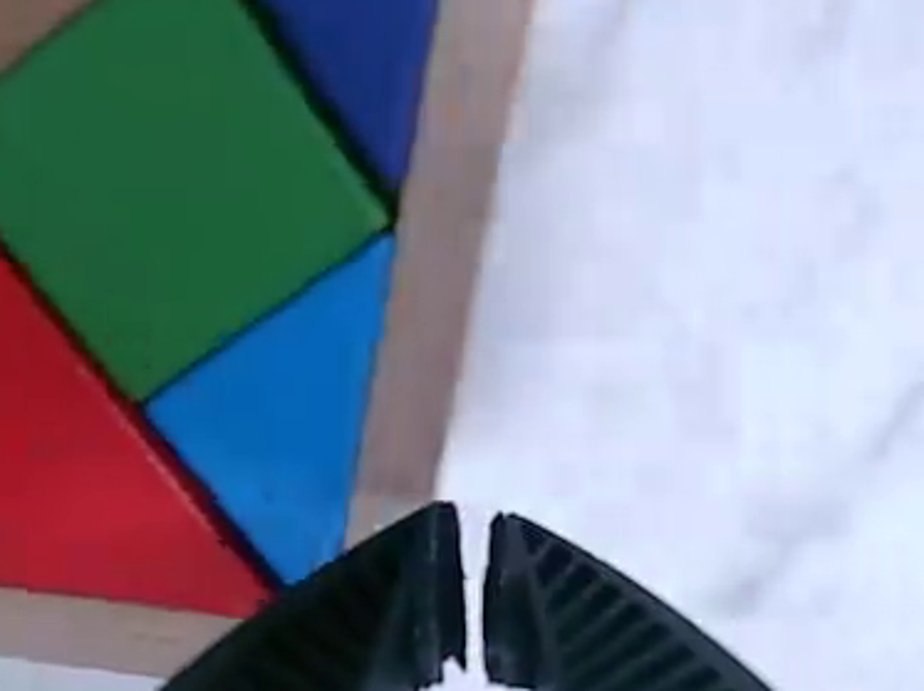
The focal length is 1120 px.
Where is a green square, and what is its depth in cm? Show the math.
Location: (147, 159)
Edges: (55, 32), (270, 307)
Size in the image = √((270 − 55)² + (307 − 32)²) = 349 px
Actual size ≈ 3.6 cm
Distance from the camera = focal length × actual size / size in the image = 1120 × 3.6 / 349 = 11.6 cm
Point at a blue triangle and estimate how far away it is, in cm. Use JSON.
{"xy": [263, 417], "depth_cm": 13.2}
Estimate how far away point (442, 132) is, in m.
0.122
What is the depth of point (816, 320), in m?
0.135
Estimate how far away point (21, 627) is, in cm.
13.9
